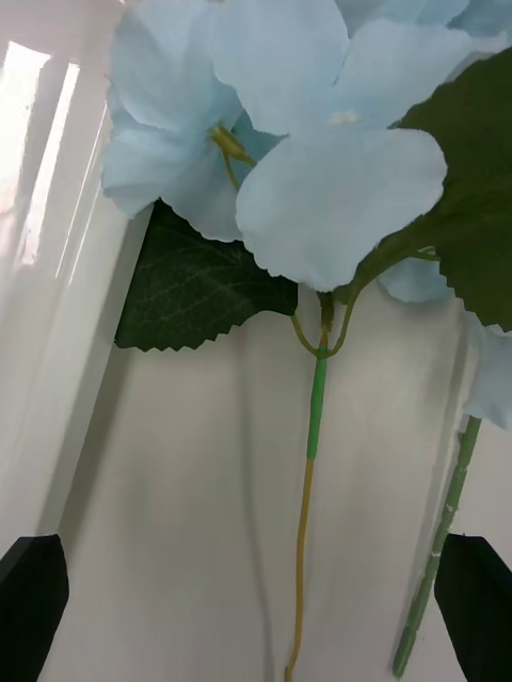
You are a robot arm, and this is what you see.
Of the surface at column 171, row 296 and the surface at column 390, row 488, the more remote from the camera is the surface at column 390, row 488.
The distance of the surface at column 352, row 613 from the surface at column 157, row 46 is about 25.1 centimeters.
Seen from the camera, the surface at column 352, row 613 lies at a depth of 21.6 centimeters.
As far as I can tell, the surface at column 378, row 650 is 22.4 centimeters from the camera.
